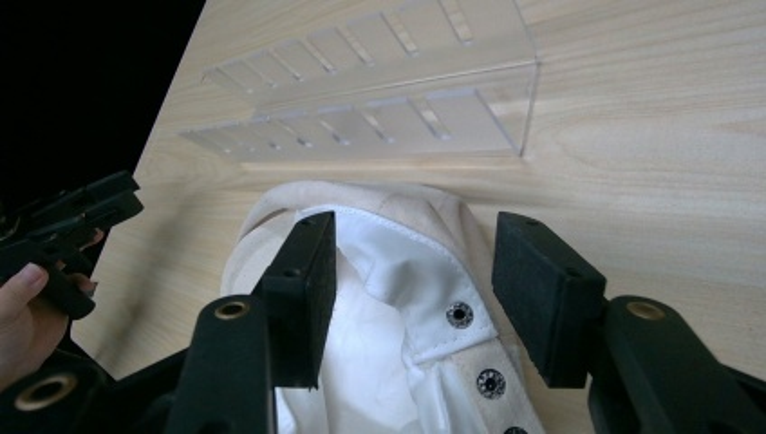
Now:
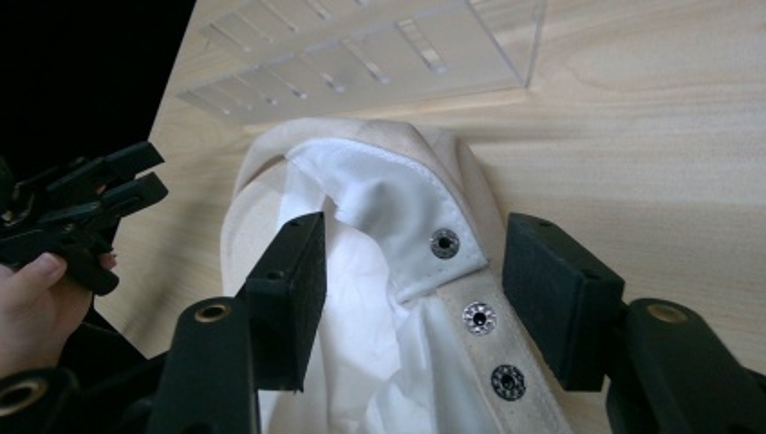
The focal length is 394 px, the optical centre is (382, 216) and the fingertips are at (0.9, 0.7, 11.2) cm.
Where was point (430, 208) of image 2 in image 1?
[448, 283]
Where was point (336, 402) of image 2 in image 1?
out of view
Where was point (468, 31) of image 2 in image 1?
[474, 112]
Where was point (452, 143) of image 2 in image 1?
[456, 208]
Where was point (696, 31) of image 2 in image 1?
[667, 124]
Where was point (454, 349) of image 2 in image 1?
[469, 413]
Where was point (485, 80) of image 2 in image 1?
[483, 148]
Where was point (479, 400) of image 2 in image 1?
out of view
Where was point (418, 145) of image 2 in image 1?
[436, 224]
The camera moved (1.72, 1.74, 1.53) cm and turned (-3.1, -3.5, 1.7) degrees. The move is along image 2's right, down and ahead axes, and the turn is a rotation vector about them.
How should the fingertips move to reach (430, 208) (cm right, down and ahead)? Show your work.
Match in image 1: (448, 283)
Lens distortion: small
Without the rotation = (448, 283) rotated by (3.1, 3.5, -1.7) degrees = (474, 260)
Disparity in y = 260 − 208 = 52 px
Pixels from centre = 260 − 216 = 44 px
Depth = (focal length × move down − pixels from centre × move ahead) / disparity = (394 × 1.74 − 44 × 1.53) / 52 = (685.56 − 67.32) / 52 = 618.24 / 52 = 11.9 cm
Right of the camera = (x − centre x) × depth / focal length = (430 − 382) × 11.9 / 394 = 1.4 cm
Down from the camera = (y − centre y) × depth / focal length = (208 − 216) × 11.9 / 394 = -0.2 cm
Offset = (right, down, depth) − fingertips = (1.4, -0.2, 11.9) − (0.9, 0.7, 11.2) = (0.5, -0.9, 0.7) cm
If I closed now, would that point be between the fingertips? maybe
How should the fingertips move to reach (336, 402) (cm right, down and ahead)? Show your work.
Match in image 1: out of view, so can't triangulate
Depth ≈ 21.6 cm
Right of the camera = (x − centre x) × depth / focal length = (336 − 382) × 21.6 / 394 = -2.5 cm
Down from the camera = (y − centre y) × depth / focal length = (402 − 216) × 21.6 / 394 = 10.2 cm
Offset = (right, down, depth) − fingertips = (-2.5, 10.2, 21.6) − (0.9, 0.7, 11.2) = (-3.4, 9.5, 10.4) cm
If I closed now, would that point be between the fingertips? no
